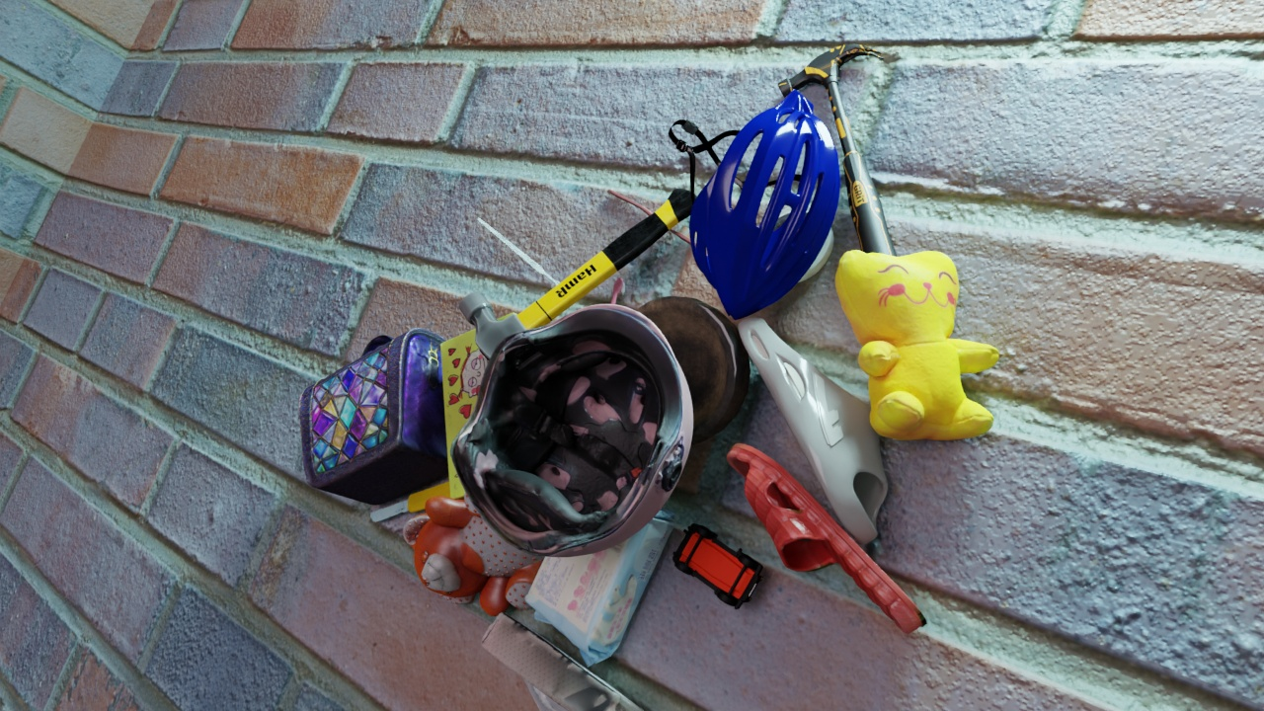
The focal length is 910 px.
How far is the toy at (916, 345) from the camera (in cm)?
86.4
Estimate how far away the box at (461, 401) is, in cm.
113.5
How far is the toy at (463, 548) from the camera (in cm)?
107.0
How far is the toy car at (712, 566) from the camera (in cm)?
91.9
